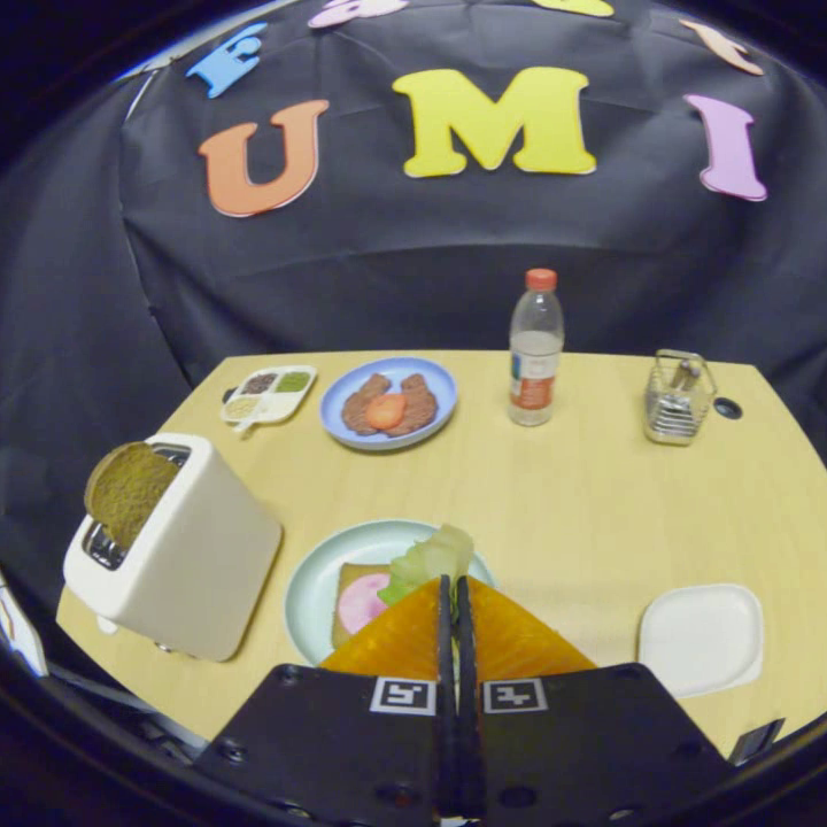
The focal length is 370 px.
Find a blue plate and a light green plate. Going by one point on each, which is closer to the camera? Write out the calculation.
Blue plate: at (396, 365), depth: about 61.1 cm
Light green plate: at (376, 541), depth: about 36.0 cm
Comparison: 36.0 < 61.1
Closer: light green plate
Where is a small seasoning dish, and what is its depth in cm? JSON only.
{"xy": [263, 400], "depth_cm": 56.3}
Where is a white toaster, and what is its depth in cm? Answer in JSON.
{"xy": [177, 584], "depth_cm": 20.4}
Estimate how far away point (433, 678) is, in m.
0.072
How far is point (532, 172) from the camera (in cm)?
51.8
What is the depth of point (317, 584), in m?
0.320
